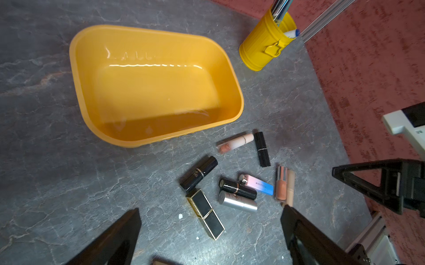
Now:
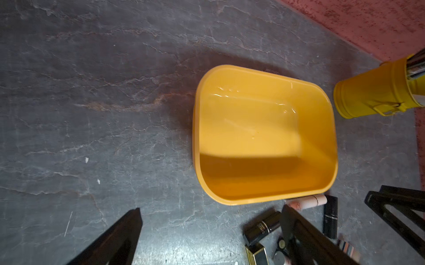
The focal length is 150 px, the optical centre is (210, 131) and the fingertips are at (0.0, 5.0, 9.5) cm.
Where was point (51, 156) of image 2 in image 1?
out of view
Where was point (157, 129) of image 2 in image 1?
[51, 109]
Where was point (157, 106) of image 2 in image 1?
[46, 86]
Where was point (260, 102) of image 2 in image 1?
[168, 66]
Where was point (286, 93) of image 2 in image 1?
[185, 51]
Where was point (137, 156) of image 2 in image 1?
[28, 140]
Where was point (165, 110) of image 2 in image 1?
[58, 88]
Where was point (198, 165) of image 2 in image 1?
[90, 123]
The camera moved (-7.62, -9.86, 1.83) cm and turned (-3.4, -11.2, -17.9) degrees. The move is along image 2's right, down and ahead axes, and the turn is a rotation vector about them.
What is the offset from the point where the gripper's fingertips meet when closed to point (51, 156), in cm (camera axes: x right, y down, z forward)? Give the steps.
In image 1: out of view, so can't triangulate
Estimated depth ≈ 17.5 cm
Right of the camera ≈ -18.8 cm
Down from the camera ≈ 2.8 cm
From the fingertips = (right, down, depth) - fingertips = (-18.8, 2.8, 17.5) - (0.0, 5.0, 9.5) = (-18.8, -2.2, 8.0) cm
Would closing now pinch that exact spot? no
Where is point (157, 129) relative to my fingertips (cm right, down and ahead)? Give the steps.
In image 1: (51, 109)
Lens distortion: small
Without the rotation = (51, 109) rotated by (3.4, 11.2, 17.9) degrees = (114, 67)
Parallax in y = 67 - 129 = -62 px
Pixels from centre = 67 - 131 = -64 px
Depth = (focal length · move down - pixels from centre · move ahead) / parallax = (150 · (-9.86) - (-64) · 1.83) / (-62) = (-1479 - (-117.12)) / (-62) = -1361.88 / (-62) = 22.0 cm
Right of the camera = (x - centre x) · depth / focal length = (157 - 210) · 22.0 / 150 = -7.8 cm
Down from the camera = (y - centre y) · depth / focal length = (129 - 131) · 22.0 / 150 = -0.3 cm
From the fingertips = (right, down, depth) - fingertips = (-7.8, -0.3, 22.0) - (0.0, 5.0, 9.5) = (-7.8, -5.3, 12.5) cm
Would closing now pinch that exact spot? no
